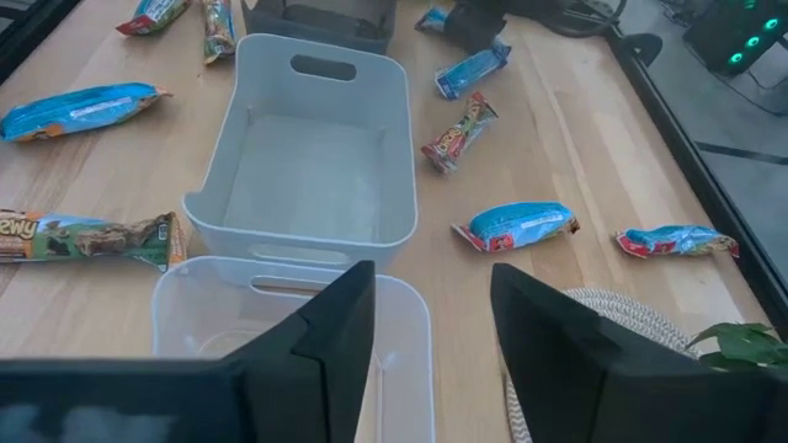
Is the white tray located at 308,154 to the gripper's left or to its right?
I'm going with left.
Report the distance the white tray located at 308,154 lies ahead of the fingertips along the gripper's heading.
About 10.6 in, forward only.
